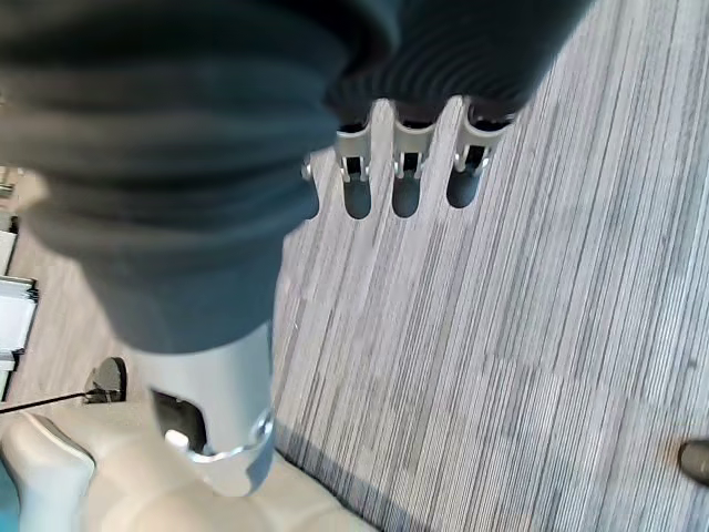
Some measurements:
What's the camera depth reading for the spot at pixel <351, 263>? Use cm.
91.7
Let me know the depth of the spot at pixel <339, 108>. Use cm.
6.7
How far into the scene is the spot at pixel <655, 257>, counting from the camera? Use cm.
52.0
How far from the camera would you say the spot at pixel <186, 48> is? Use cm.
3.8
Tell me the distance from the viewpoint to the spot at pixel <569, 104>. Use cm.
65.7
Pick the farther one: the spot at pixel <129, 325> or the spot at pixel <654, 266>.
spot at pixel <654, 266>
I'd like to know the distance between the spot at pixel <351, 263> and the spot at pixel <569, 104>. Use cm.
55.6
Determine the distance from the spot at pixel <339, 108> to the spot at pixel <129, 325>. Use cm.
5.4
